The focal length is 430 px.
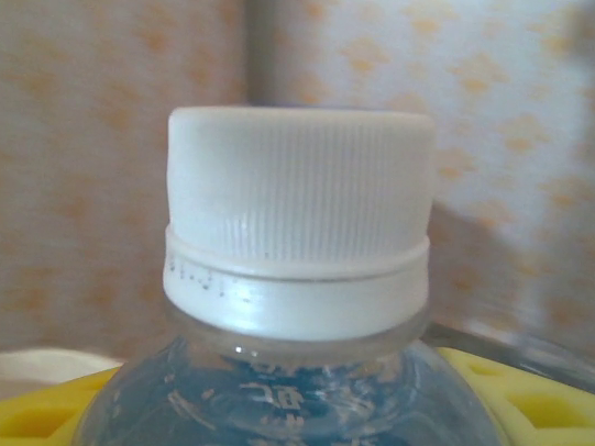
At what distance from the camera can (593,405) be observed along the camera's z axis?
0.066 meters

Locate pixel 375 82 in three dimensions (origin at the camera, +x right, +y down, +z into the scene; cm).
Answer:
(10.4, -18.7, 57.5)

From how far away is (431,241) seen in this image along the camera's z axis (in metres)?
0.673

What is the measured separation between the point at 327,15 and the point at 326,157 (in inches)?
21.81

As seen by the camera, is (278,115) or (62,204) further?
(62,204)

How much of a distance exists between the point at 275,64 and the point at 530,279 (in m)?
0.485

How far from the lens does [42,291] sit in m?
0.396

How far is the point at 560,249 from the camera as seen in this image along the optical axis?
0.597m

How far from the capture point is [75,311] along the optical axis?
445mm

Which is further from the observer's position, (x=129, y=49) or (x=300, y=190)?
(x=129, y=49)

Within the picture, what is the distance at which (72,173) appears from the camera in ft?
1.270

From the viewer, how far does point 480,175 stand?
58.7 centimetres

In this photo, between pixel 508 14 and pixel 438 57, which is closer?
pixel 508 14

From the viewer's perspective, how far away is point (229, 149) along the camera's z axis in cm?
6.4

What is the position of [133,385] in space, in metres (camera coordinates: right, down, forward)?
(-0.029, 0.029, 0.076)

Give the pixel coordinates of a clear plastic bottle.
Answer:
[298, 400]

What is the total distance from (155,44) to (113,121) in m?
0.093

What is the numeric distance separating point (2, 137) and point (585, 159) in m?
0.605
